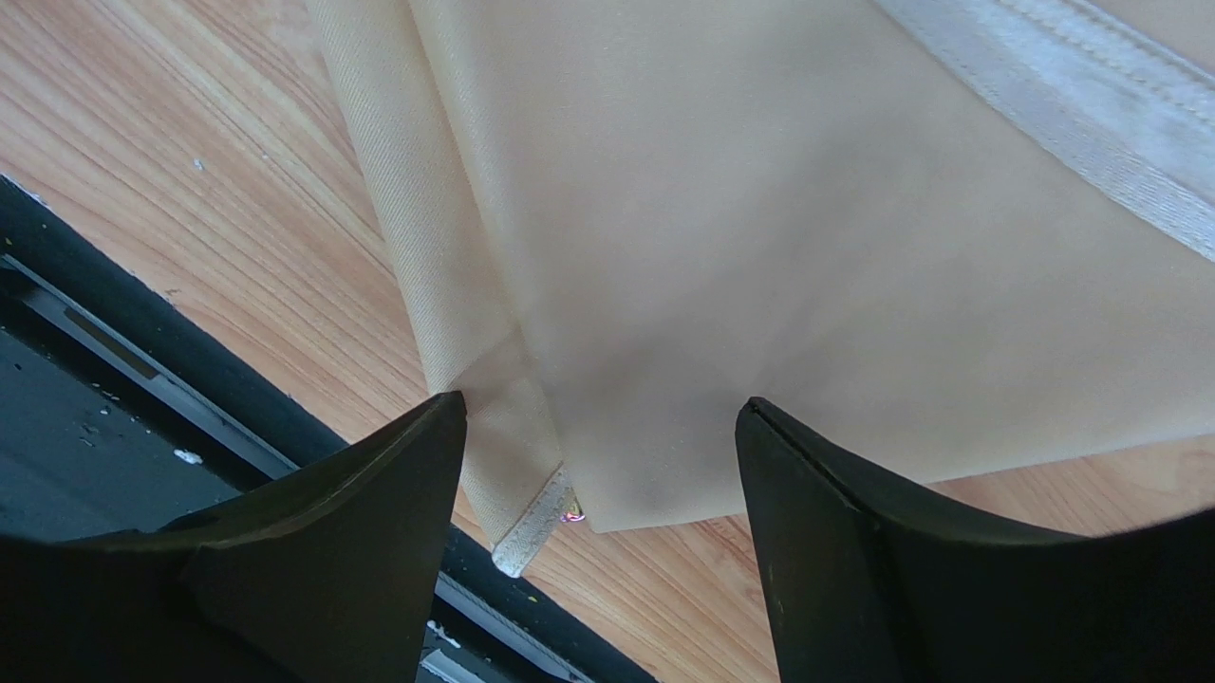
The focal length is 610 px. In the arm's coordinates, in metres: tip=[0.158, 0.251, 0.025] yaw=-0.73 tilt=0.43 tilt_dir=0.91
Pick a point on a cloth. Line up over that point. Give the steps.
Cloth: at (719, 210)
Spot straight below the gripper: (599, 382)
Offset right in the image ≈ 0.029 m
Offset up in the image ≈ 0.046 m
Image right, in the arm's axes = (cos(yaw), sin(yaw)) = (cos(-0.73), sin(-0.73)) = (0.745, -0.667)
Image up, in the arm's axes = (-sin(yaw), cos(yaw)) = (0.667, 0.745)
Move = offset right × image right + offset up × image up = 0.029 × (0.745, -0.667) + 0.046 × (0.667, 0.745) = (0.052, 0.015) m
Target = tip + move = (0.158, 0.251) + (0.052, 0.015) = (0.210, 0.266) m
Length of the move = √(0.052² + 0.015²) = 0.054 m
Lined up before moving (within 0.02 m)? 0.054 ≥ 0.02, so no
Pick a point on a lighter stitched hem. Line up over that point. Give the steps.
Lighter stitched hem: at (520, 544)
Spot straight below the gripper: (599, 382)
Offset right in the image ≈ -0.025 m
Offset up in the image ≈ -0.060 m
Image right, in the arm's axes = (cos(yaw), sin(yaw)) = (cos(-0.73), sin(-0.73)) = (0.745, -0.667)
Image up, in the arm's axes = (-sin(yaw), cos(yaw)) = (0.667, 0.745)
Move = offset right × image right + offset up × image up = -0.025 × (0.745, -0.667) + (-0.060) × (0.667, 0.745) = (-0.059, -0.028) m
Target = tip + move = (0.158, 0.251) + (-0.059, -0.028) = (0.099, 0.223) m
Length of the move = √((-0.059)² + (-0.028)²) = 0.065 m
Lined up before moving (within 0.02 m)? 0.065 ≥ 0.02, so no
